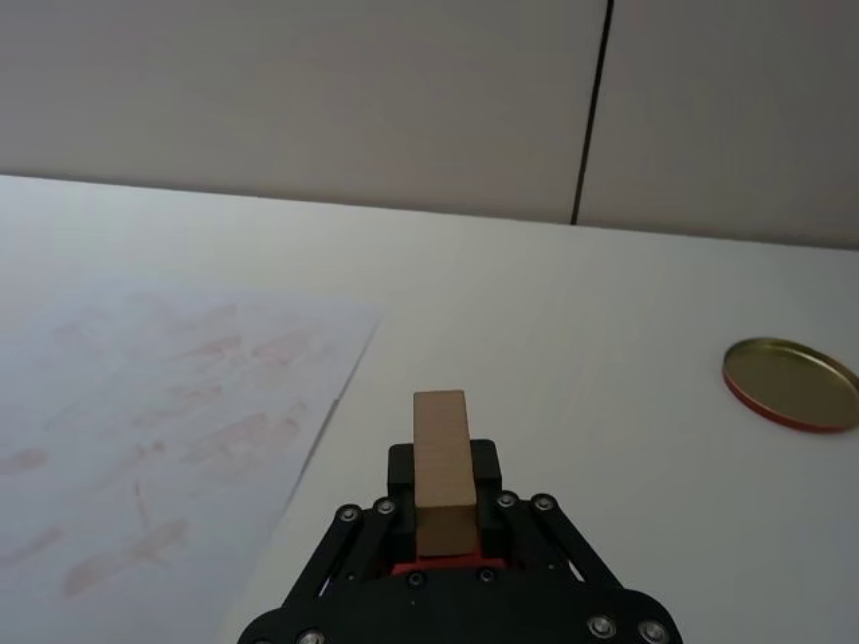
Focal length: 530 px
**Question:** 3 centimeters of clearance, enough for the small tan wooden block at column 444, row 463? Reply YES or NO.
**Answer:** YES

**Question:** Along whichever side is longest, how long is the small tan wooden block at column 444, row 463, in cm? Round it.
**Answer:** ~5 centimeters

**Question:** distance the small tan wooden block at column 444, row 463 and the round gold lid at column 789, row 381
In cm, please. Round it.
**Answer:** ~21 centimeters

